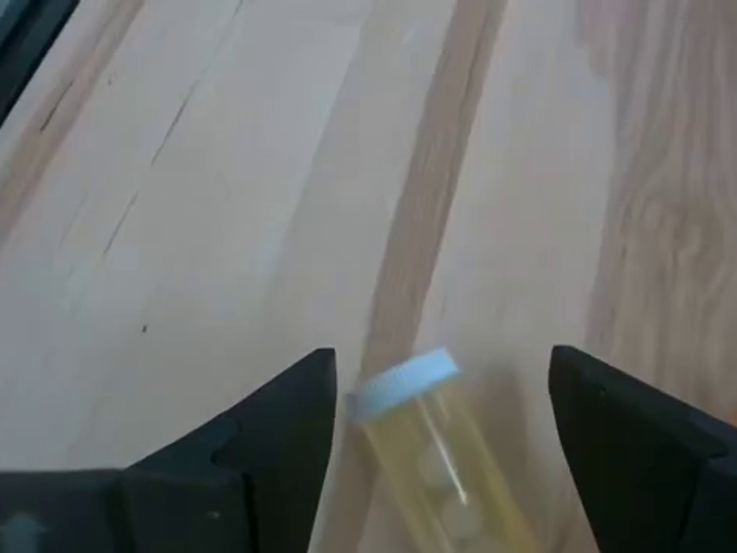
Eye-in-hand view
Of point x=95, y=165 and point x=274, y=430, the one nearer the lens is point x=274, y=430.
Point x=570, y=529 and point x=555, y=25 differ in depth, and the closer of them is point x=570, y=529.
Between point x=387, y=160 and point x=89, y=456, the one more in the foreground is point x=89, y=456.
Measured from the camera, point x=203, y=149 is 15.4 centimetres away.
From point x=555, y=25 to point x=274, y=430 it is 16.2 centimetres.
